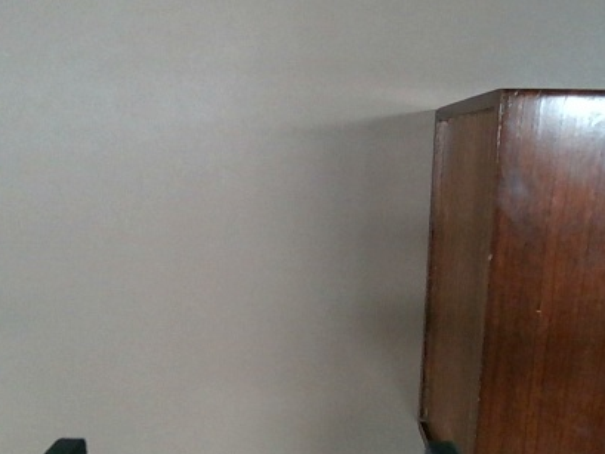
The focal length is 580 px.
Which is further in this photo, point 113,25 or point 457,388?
point 113,25

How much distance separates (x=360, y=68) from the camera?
0.592 m

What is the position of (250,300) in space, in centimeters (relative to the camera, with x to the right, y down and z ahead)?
(-5.7, 8.1, 62.5)

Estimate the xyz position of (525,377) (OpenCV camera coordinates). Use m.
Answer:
(0.161, 0.109, 0.411)

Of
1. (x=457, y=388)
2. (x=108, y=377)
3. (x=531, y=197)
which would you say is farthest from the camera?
(x=108, y=377)

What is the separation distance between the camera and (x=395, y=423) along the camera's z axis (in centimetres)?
63.9

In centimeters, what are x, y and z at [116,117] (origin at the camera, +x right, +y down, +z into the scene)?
(-19.6, -11.5, 60.3)

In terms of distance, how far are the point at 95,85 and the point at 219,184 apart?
0.165 m

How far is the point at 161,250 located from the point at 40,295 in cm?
14.8

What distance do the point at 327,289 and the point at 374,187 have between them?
0.395 feet

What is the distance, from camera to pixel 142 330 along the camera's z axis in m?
0.632

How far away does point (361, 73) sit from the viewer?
0.592 m

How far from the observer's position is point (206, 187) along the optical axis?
24.03 inches

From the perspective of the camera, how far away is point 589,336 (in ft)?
1.331

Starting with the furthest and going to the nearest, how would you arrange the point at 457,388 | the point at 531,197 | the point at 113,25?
the point at 113,25 → the point at 457,388 → the point at 531,197

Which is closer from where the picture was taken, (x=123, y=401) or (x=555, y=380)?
(x=555, y=380)

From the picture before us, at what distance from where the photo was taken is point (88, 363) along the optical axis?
0.638m

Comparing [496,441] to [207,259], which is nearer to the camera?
[496,441]

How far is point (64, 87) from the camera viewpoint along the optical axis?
60.0 cm

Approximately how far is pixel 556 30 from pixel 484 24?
7.2 cm

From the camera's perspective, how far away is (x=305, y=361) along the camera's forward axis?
24.88 inches

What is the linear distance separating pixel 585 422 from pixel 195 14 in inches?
20.00

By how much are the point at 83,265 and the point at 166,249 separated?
0.312ft
